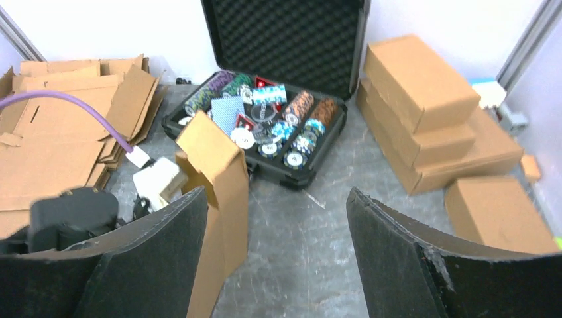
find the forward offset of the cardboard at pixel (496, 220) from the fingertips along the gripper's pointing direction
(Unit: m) Still 0.107 metres.
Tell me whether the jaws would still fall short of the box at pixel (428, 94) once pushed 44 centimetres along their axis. no
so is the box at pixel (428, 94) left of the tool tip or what no
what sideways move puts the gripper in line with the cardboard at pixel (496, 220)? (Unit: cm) 31.0 centimetres to the right, more or less.
